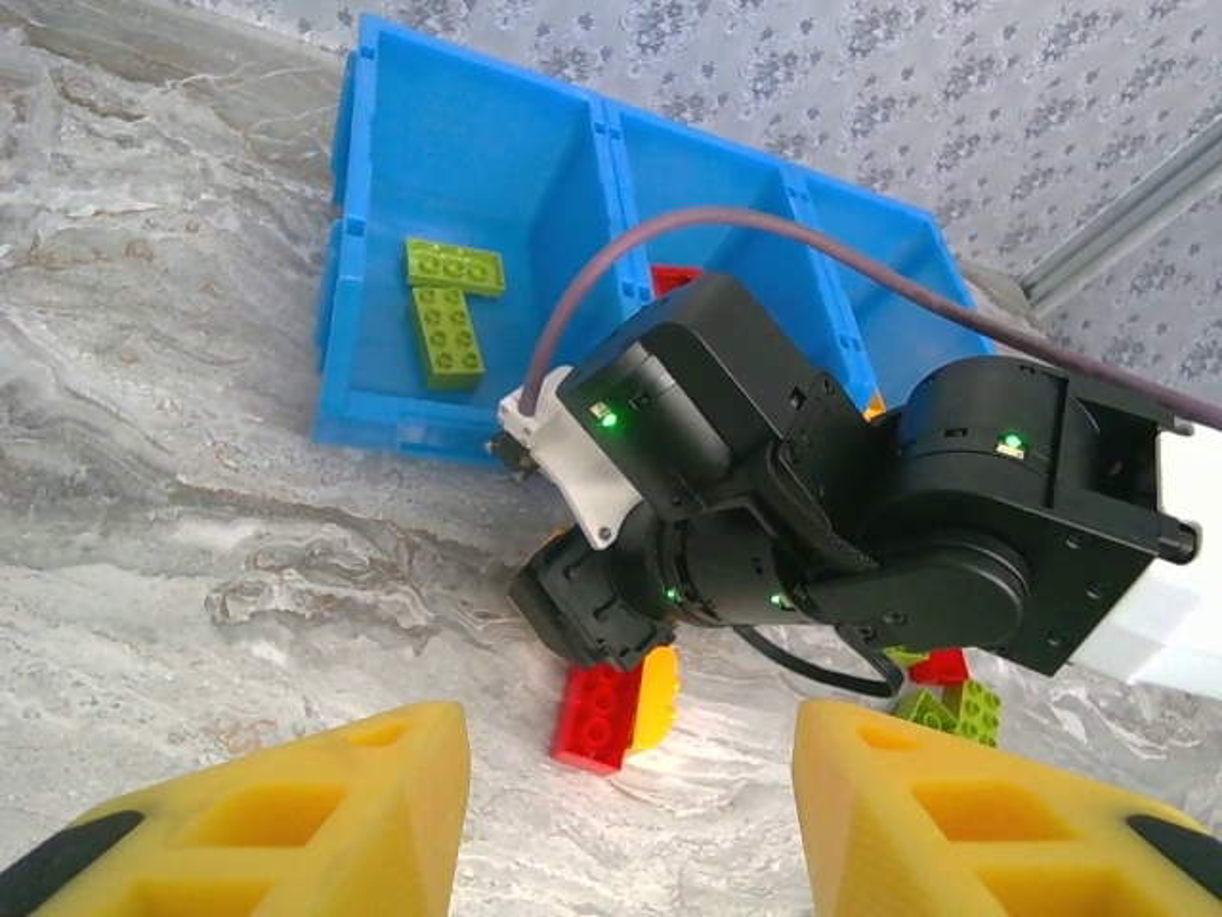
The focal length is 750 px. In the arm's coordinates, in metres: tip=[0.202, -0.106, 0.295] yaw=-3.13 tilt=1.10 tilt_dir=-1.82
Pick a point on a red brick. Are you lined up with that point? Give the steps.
Red brick: at (606, 717)
Going straight down, the gripper lands at: (331, 892)
Error right in the picture ≈ 0.115 m
Error up in the picture ≈ 0.081 m
Picture right, in the arm's axes = (cos(yaw), sin(yaw)) = (cos(-3.13), sin(-3.13)) = (-1.000, -0.012)
Picture up, in the arm's axes = (-sin(yaw), cos(yaw)) = (0.012, -1.000)
Move = error right × picture right + error up × picture up = 0.115 × (-1.000, -0.012) + 0.081 × (0.012, -1.000) = (-0.114, -0.082) m
Goal = tip + move = (0.202, -0.106) + (-0.114, -0.082) = (0.088, -0.188) m
Length of the move = √((-0.114)² + (-0.082)²) = 0.140 m
Lined up (within 0.02 m)? 0.140 ≥ 0.02, so no
